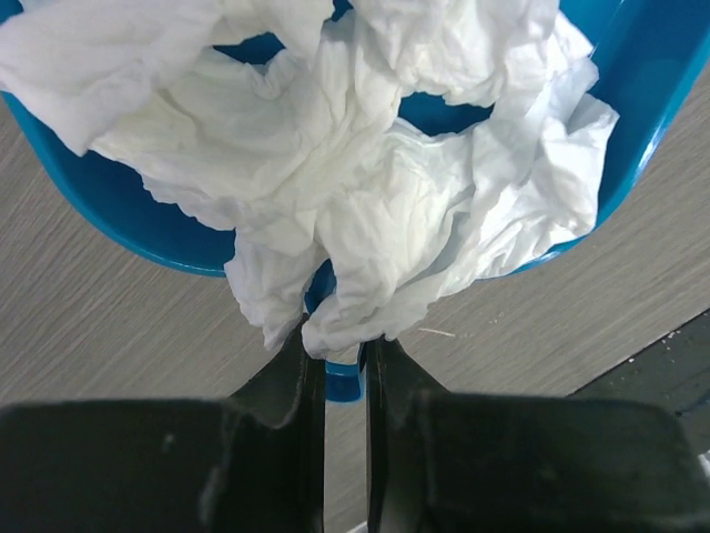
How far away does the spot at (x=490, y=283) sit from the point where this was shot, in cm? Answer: 26.7
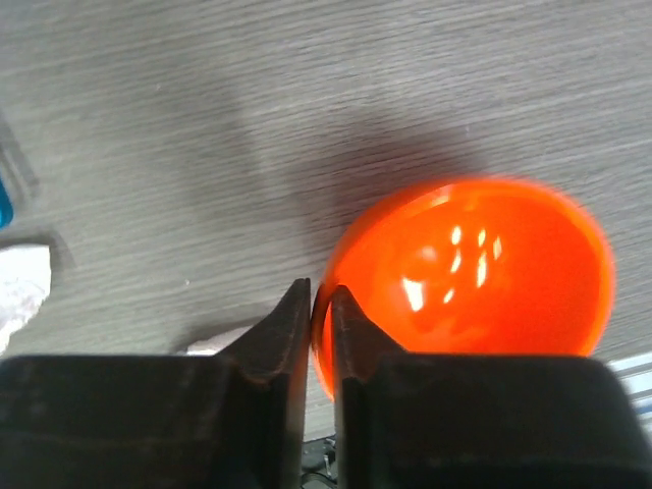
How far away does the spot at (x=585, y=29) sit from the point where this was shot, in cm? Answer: 15.9
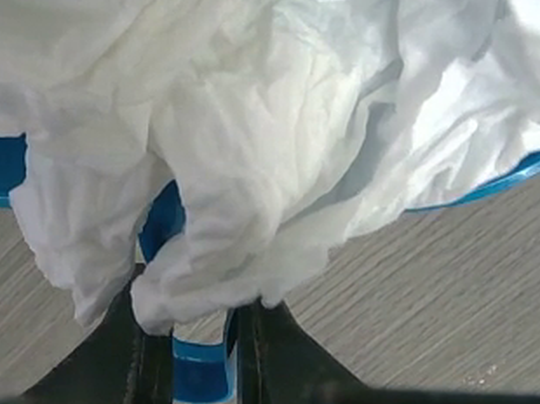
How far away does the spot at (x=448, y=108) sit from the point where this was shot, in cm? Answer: 8.6
